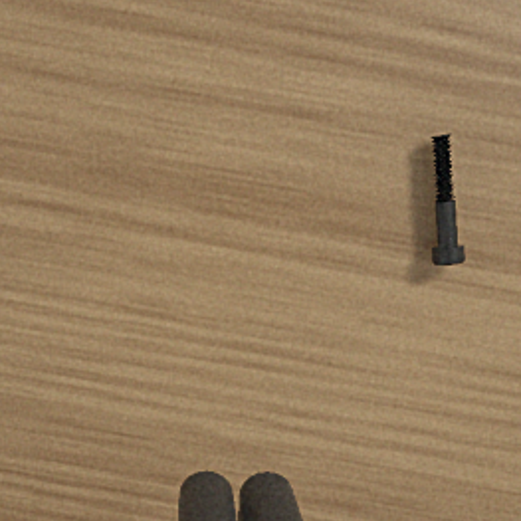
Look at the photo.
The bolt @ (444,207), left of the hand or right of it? Right
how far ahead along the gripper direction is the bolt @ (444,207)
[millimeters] Roughly 86 millimeters
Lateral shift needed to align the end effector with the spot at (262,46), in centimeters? 1.3 centimeters to the right
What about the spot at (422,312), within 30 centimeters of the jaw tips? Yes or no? Yes
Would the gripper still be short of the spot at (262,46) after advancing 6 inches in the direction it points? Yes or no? No
